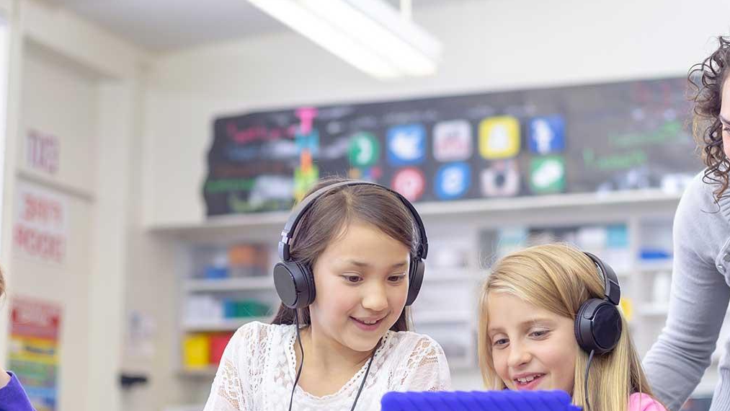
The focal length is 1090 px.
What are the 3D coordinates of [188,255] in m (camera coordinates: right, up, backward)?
(-0.89, -0.25, -5.55)

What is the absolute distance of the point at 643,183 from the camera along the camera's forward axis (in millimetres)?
4453

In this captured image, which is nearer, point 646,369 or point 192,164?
point 646,369

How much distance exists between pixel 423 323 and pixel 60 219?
5.75 ft

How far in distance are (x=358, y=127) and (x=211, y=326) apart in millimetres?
1197

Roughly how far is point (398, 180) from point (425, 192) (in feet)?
0.46

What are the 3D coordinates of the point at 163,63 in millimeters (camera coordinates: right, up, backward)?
(-1004, 710, -5513)

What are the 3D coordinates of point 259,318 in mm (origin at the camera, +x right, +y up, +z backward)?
(-477, -514, -4984)

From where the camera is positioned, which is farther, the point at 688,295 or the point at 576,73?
the point at 576,73

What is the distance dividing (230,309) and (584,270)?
12.0ft

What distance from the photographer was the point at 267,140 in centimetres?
524

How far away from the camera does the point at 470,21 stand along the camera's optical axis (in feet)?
16.2

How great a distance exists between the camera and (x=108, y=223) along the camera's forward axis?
17.3 feet

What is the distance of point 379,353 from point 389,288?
0.42 ft

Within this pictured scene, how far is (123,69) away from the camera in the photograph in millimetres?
5327

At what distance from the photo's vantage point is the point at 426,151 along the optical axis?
4.90 meters

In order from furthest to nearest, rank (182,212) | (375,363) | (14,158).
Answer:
(182,212) → (14,158) → (375,363)

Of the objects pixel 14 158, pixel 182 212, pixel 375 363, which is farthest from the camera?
pixel 182 212

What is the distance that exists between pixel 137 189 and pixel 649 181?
2.48 m

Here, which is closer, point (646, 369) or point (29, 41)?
point (646, 369)

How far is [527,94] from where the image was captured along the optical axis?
4.74 meters

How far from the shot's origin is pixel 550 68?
4.77m

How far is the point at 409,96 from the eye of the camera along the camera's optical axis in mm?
4992
